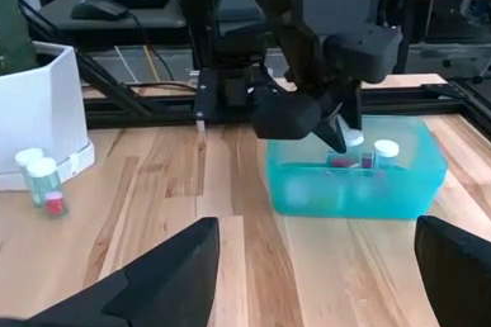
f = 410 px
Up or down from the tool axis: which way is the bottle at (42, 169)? In the end effector's frame, the vertical direction toward the bottle at (42, 169) is down.
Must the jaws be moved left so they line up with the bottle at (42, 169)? yep
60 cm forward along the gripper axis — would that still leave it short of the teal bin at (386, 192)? nope
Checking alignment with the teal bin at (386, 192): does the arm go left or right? Right, that's it.
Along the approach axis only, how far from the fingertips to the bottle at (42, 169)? The bottle at (42, 169) is 27.3 cm ahead.
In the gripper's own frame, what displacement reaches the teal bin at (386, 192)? You'd move 9.2 cm to the right, 11.8 cm down and 28.2 cm forward.
